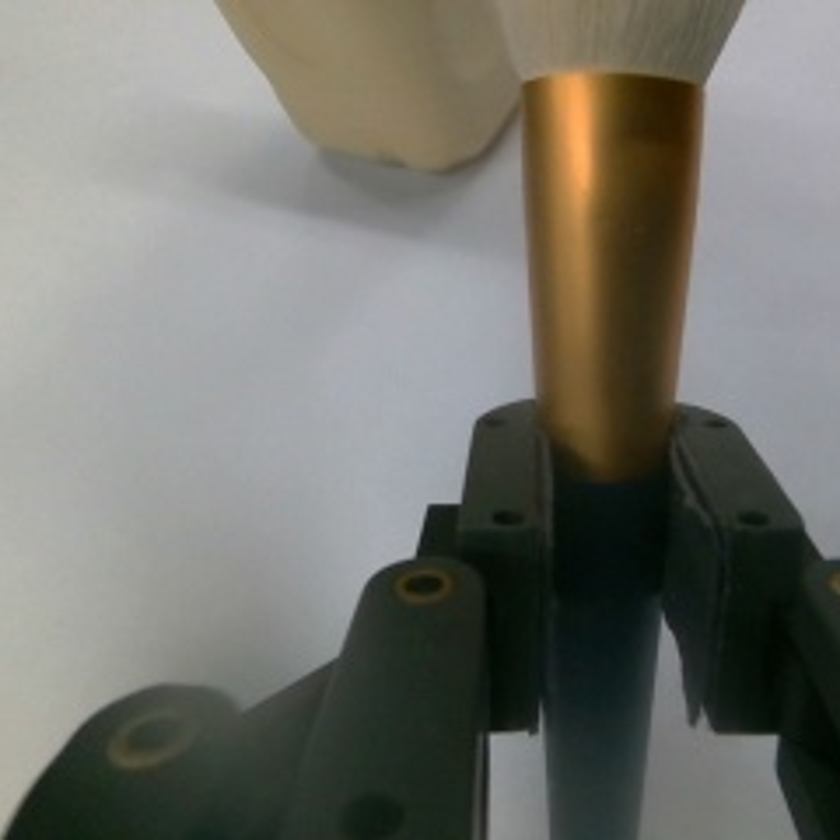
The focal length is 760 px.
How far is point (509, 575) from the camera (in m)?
0.074
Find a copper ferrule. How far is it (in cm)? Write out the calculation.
Location: (610, 124)
Edges: (612, 75), (612, 481)
Size in the image = 481 − 75 = 406 px
Real size ≈ 4.4 cm
Distance from the camera = focal length × real size / size in the image = 760 × 4.4 / 406 = 8.2 cm
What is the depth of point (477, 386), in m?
0.220
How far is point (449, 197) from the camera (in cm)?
25.7
